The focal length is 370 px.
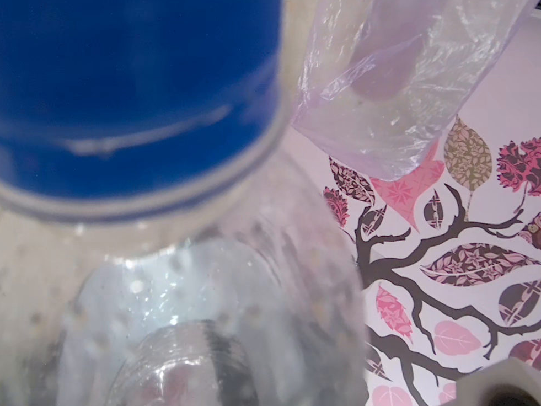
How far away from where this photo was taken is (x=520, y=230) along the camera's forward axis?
0.64 m

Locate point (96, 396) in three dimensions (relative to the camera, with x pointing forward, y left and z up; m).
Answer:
(0.075, 0.036, -0.038)

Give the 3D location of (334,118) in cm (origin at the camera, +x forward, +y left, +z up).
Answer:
(23.4, -3.5, 4.8)

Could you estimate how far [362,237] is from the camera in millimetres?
666

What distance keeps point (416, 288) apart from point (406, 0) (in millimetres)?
538

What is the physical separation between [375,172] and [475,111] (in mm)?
443

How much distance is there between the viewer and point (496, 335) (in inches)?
25.53

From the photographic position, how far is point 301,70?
0.692 ft

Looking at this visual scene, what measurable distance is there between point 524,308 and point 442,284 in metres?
0.10

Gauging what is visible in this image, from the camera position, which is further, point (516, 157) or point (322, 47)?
point (516, 157)

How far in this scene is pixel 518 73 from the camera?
625 millimetres

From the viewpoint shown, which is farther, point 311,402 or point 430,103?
point 430,103

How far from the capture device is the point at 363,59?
0.20 m

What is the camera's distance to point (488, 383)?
0.19 metres

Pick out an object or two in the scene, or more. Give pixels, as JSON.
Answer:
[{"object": "blue cap", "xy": [99, 44]}]

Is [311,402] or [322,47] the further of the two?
[322,47]

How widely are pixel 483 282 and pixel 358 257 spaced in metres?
0.16

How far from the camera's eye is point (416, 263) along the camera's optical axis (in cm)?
65.8
